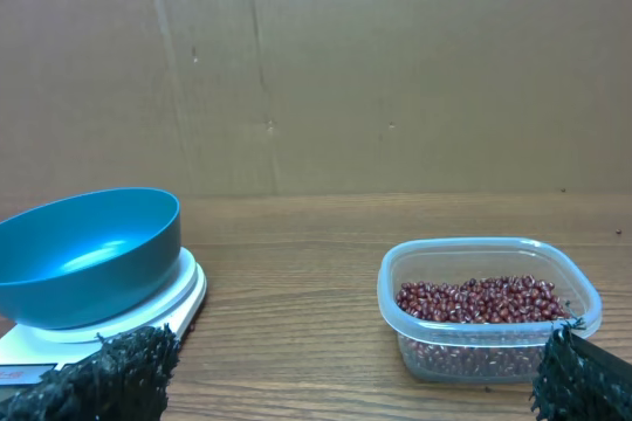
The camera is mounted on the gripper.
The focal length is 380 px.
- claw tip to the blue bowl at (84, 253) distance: 42.1cm
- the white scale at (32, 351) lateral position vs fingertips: left by 27.3cm
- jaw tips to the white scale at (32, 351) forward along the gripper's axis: 16.1cm
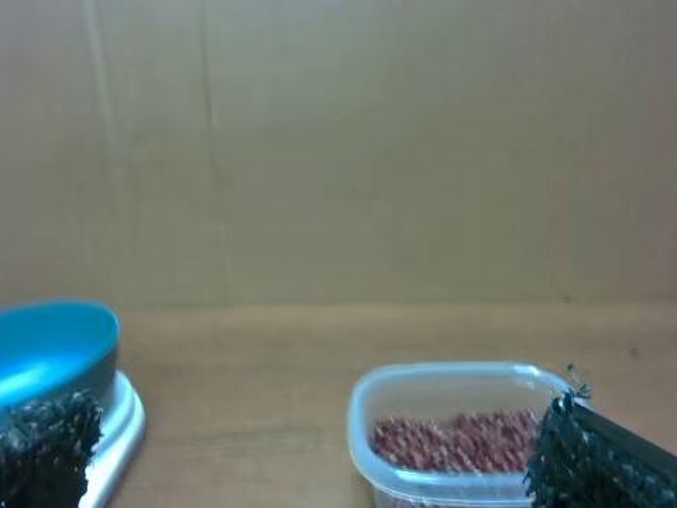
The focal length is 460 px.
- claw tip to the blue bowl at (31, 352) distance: 42.8cm
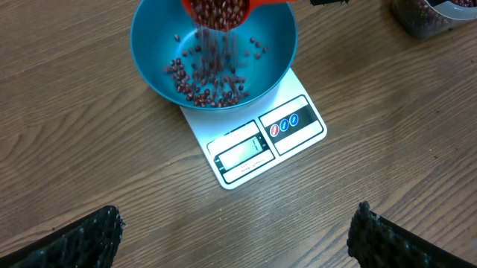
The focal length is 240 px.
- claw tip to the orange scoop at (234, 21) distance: 19.6cm
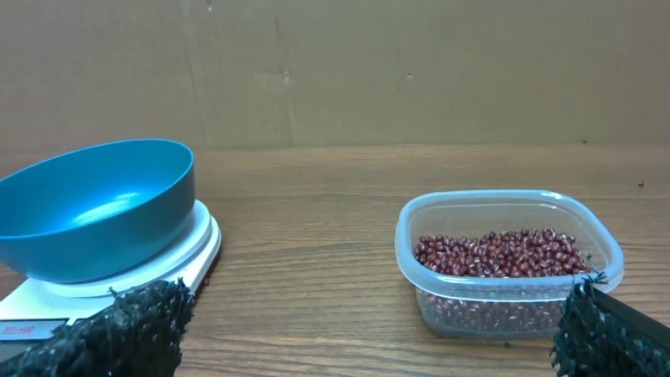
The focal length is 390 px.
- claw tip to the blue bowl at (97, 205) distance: 42.1cm
